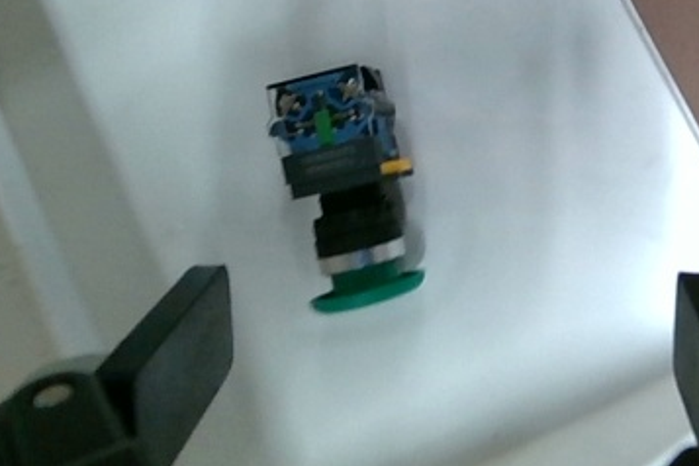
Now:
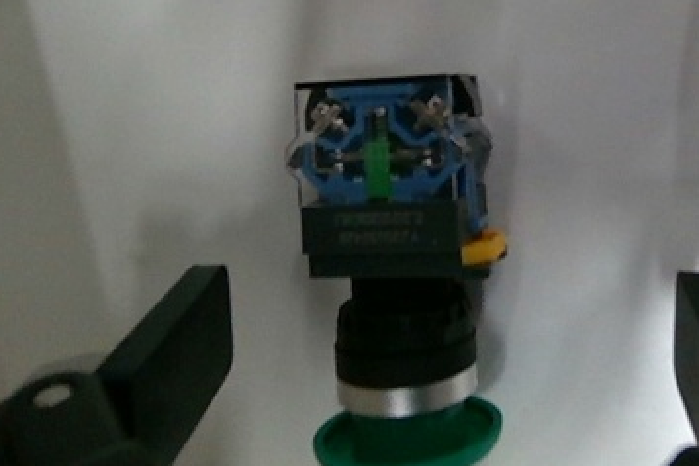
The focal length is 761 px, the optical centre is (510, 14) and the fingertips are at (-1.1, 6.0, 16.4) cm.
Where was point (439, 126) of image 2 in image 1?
[356, 95]
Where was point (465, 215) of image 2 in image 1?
[380, 145]
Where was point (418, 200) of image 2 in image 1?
[350, 140]
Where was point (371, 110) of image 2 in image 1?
[314, 93]
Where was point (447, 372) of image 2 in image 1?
[384, 239]
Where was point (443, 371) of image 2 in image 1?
[381, 238]
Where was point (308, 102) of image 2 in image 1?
[276, 96]
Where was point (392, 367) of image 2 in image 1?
[349, 239]
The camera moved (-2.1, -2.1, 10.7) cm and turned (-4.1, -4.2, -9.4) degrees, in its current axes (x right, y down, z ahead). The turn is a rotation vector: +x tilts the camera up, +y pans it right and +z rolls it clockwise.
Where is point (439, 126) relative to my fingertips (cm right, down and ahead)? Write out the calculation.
In image 1: (356, 95)
Lens distortion: small
Corrected for the turn = (356, 95) rotated by (4.1, 4.2, 9.4) degrees = (407, 19)
Parallax in y = 19 - 126 = -107 px
Pixels from centre = 19 - 14 = 5 px
Depth = (focal length * move down - pixels from centre * move ahead) / parallax = (761 * (-2.1) - 5 * 10.7) / (-107) = (-1598.1 - 53.5) / (-107) = -1651.6 / (-107) = 15.4 cm
Right of the camera = (x - centre x) * depth / focal length = (439 - 510) * 15.4 / 761 = -1.4 cm
Down from the camera = (y - centre y) * depth / focal length = (126 - 14) * 15.4 / 761 = 2.3 cm
From the fingertips = (right, down, depth) - fingertips = (-1.4, 2.3, 15.4) - (-1.1, 6.0, 16.4) = (-0.3, -3.7, -1.0) cm
Would closing now pinch that exact spot? no
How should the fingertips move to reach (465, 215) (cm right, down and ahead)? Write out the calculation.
In image 1: (380, 145)
Lens distortion: small
Corrected for the turn = (380, 145) rotated by (4.1, 4.2, 9.4) degrees = (423, 71)
Parallax in y = 71 - 215 = -144 px
Pixels from centre = 71 - 14 = 57 px
Depth = (focal length * move down - pixels from centre * move ahead) / parallax = (761 * (-2.1) - 57 * 10.7) / (-144) = (-1598.1 - 609.9) / (-144) = -2208 / (-144) = 15.3 cm
Right of the camera = (x - centre x) * depth / focal length = (465 - 510) * 15.3 / 761 = -0.9 cm
Down from the camera = (y - centre y) * depth / focal length = (215 - 14) * 15.3 / 761 = 4.0 cm
From the fingertips = (right, down, depth) - fingertips = (-0.9, 4.0, 15.3) - (-1.1, 6.0, 16.4) = (0.2, -2.0, -1.1) cm
Would closing now pinch that exact spot? no
